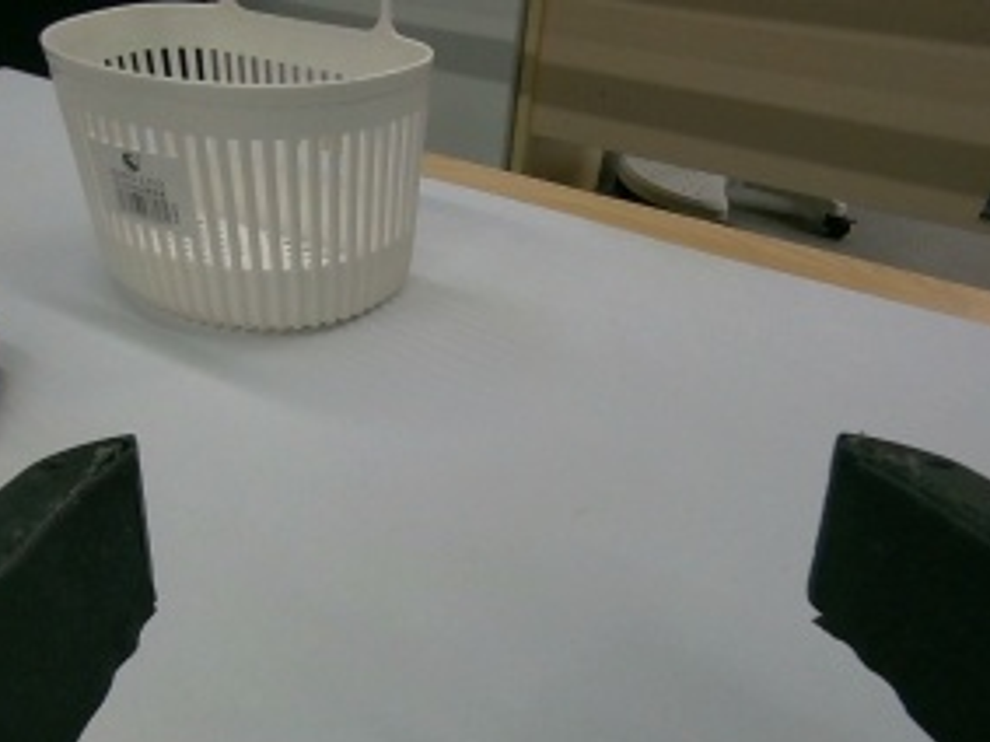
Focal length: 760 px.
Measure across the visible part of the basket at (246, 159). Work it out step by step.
Real span: about 13.6 cm
Edge pixels: (78, 166), (421, 166)
Apparent span = 421 - 78 = 343 px
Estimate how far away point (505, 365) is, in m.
0.31
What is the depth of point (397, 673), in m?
0.19
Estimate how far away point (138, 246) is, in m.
0.31
